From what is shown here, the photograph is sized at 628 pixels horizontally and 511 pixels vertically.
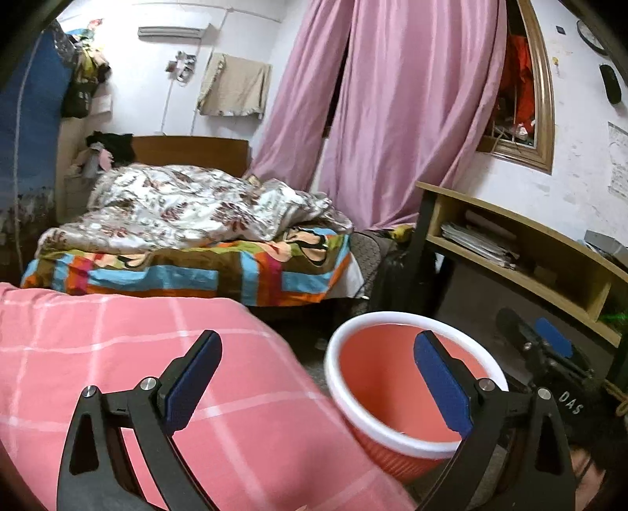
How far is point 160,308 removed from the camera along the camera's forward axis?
0.847 ft

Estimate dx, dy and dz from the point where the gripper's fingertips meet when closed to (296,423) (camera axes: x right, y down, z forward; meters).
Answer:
(-0.016, 0.098, 0.040)

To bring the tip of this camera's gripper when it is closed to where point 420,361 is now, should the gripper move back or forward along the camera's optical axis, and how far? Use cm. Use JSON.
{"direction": "back", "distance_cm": 2.7}

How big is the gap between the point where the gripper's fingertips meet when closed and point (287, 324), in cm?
82.6

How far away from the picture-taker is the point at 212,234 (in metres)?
0.761

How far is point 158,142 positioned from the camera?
5.947 feet

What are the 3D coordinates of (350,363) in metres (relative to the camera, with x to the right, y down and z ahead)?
(0.054, 0.151, 0.347)

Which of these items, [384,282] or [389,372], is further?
[384,282]

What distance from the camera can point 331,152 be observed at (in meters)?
1.377

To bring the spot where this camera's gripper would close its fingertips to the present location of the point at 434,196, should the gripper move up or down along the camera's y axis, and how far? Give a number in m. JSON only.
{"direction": "up", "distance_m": 0.225}

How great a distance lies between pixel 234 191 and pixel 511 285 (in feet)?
4.299

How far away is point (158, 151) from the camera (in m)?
1.842

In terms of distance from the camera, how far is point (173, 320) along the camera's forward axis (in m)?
0.242

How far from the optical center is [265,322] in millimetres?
788

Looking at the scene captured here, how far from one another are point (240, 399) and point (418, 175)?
36.27 inches

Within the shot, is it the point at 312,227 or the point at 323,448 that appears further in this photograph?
the point at 312,227

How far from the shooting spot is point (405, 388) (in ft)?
1.381

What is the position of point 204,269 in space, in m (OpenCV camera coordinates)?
(-0.300, 0.012, 0.605)

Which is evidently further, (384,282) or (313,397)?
(384,282)

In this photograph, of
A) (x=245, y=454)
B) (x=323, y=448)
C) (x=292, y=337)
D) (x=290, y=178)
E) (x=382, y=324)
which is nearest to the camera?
(x=245, y=454)

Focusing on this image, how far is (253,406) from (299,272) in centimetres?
58.3

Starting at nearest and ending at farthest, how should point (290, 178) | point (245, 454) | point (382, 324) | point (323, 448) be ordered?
point (245, 454) < point (323, 448) < point (382, 324) < point (290, 178)

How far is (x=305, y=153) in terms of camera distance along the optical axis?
1.502m

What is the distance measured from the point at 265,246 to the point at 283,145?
107.5 centimetres

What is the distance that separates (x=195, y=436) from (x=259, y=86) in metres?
2.913

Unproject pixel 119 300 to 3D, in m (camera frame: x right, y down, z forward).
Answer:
(-0.265, 0.048, 0.244)

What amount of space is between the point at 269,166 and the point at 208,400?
5.493 ft
